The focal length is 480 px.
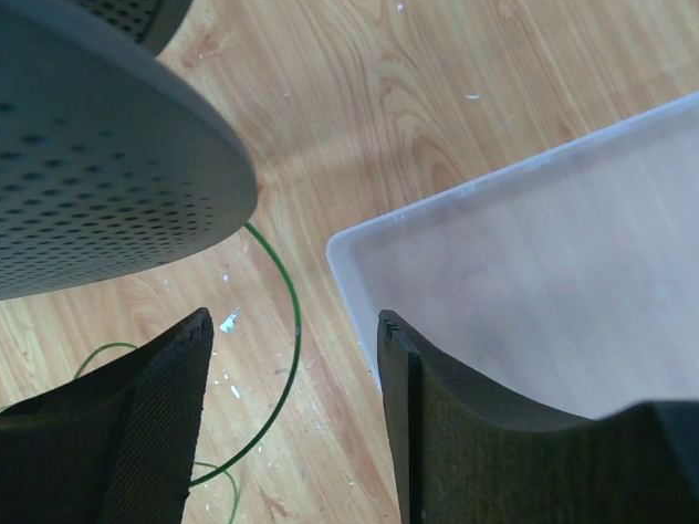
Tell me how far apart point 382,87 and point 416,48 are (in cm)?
2.8

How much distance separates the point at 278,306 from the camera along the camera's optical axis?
0.928 feet

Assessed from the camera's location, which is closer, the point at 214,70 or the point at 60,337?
the point at 214,70

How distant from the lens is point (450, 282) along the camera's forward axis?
10.56 inches

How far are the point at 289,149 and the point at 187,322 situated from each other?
6.71 inches

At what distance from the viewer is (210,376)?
291mm

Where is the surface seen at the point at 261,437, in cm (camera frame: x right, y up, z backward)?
(-5.4, -10.8, -28.9)

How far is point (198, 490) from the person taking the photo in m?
0.297

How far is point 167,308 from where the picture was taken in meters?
0.292

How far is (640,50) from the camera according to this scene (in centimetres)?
25.0

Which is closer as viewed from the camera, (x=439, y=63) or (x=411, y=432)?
(x=411, y=432)

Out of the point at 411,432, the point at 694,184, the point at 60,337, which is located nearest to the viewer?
the point at 411,432

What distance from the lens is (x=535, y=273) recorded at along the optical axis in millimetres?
262

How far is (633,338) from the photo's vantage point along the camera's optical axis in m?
0.258

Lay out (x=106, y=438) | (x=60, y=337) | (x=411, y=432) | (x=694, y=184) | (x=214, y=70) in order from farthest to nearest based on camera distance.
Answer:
(x=60, y=337)
(x=214, y=70)
(x=694, y=184)
(x=411, y=432)
(x=106, y=438)

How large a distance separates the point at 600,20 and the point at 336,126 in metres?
0.145

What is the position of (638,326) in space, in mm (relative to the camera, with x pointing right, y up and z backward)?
(150, -34, -257)

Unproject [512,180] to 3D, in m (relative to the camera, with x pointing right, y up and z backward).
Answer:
(0.087, 0.044, -0.261)

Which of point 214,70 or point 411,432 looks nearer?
point 411,432

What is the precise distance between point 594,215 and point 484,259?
0.059 meters

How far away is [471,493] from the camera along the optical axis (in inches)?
2.53

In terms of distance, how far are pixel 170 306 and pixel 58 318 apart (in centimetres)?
8.3

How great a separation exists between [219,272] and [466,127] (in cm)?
16.5
